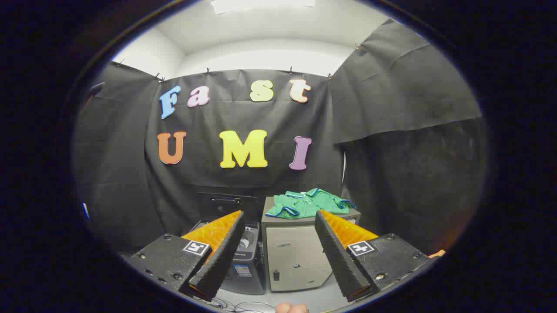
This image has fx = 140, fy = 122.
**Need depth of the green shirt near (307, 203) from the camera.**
59.8 cm

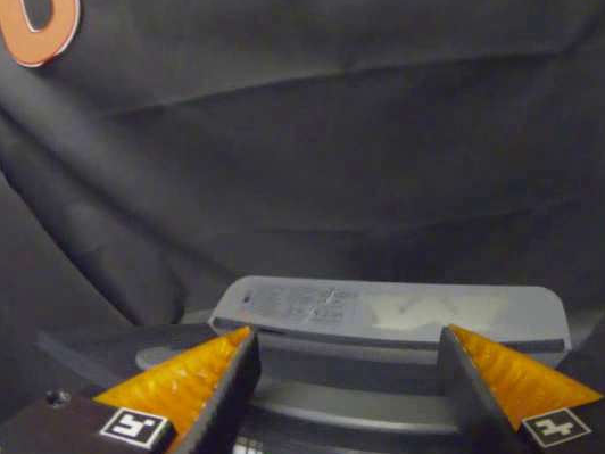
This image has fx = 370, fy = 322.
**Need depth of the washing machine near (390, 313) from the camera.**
29.9 cm

